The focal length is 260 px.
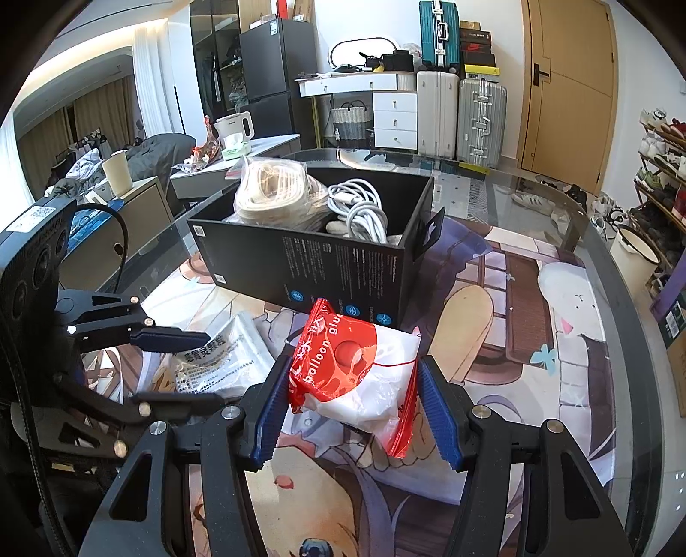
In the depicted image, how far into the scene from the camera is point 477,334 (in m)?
0.174

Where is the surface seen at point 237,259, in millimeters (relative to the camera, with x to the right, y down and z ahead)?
(-89, -29, 182)

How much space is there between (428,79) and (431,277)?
1909 millimetres

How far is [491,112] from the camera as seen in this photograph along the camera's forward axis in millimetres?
1286

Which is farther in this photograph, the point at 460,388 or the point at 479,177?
the point at 479,177

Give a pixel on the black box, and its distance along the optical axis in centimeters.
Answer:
(335, 266), 15.0 centimeters

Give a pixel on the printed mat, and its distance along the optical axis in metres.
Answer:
[515,343], 0.165 metres

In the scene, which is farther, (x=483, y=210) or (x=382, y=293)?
(x=483, y=210)

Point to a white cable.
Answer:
(360, 206)

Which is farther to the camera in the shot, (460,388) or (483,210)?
(483,210)

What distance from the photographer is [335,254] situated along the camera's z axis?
0.470 ft

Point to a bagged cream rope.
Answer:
(275, 193)

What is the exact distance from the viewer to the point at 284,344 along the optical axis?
0.583 ft

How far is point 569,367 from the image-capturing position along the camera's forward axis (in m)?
0.143

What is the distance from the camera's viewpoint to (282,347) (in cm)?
17.6

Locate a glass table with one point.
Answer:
(622, 300)

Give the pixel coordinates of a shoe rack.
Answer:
(660,180)

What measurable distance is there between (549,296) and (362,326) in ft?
0.626

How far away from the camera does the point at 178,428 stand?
0.222 feet

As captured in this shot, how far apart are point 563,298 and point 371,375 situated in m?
0.210

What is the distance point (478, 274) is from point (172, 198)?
6.245 feet

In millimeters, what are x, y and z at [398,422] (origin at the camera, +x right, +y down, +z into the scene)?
(17, 49, 94)

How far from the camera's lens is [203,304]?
0.211m
